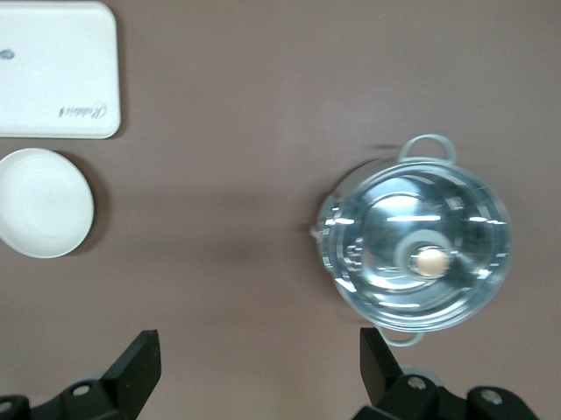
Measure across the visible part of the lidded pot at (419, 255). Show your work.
Actual span ≈ 24.7 cm
Edges: (346, 299), (483, 182)
Span in pixels = sqrt((483 - 346)^2 + (299 - 182)^2) = 180 px
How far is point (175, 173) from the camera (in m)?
0.60
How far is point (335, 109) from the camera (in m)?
0.56
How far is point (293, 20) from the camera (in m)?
0.55
